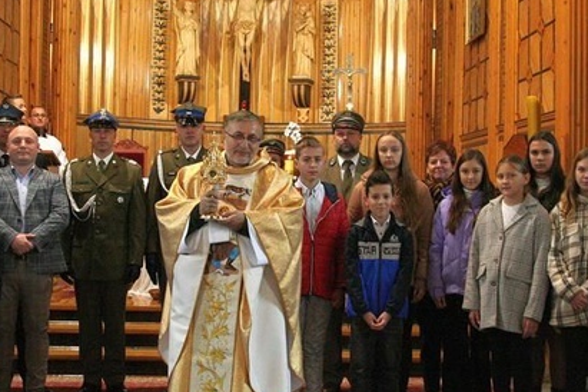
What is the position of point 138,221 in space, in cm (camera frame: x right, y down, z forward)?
(-103, 17, 649)

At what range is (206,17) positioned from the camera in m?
15.5

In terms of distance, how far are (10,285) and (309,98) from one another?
31.5 feet

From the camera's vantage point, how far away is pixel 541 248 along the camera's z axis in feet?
17.7

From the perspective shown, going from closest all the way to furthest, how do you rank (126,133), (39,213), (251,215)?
(251,215)
(39,213)
(126,133)

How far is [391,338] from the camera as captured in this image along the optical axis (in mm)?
5504

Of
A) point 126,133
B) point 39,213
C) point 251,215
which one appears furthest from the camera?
point 126,133

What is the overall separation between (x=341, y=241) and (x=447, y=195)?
75cm

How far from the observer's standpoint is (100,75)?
14712 millimetres

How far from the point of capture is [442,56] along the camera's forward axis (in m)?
13.7

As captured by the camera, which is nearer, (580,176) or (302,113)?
(580,176)

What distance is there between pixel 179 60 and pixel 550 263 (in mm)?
10656

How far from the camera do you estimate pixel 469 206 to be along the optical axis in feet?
19.5

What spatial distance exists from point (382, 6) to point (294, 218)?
10.8m

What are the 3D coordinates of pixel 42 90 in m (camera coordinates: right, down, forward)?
(-3.47, -1.45, 13.44)

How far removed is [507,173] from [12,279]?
9.93ft

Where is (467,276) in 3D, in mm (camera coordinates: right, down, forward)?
(983, 458, 5611)

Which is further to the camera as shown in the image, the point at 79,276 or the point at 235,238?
the point at 79,276

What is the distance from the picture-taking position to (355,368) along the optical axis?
553 cm

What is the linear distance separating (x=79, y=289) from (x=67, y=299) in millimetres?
2037

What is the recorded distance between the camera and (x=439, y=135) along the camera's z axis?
13770mm

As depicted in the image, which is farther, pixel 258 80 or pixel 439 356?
pixel 258 80

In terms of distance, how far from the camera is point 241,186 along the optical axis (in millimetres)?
4894
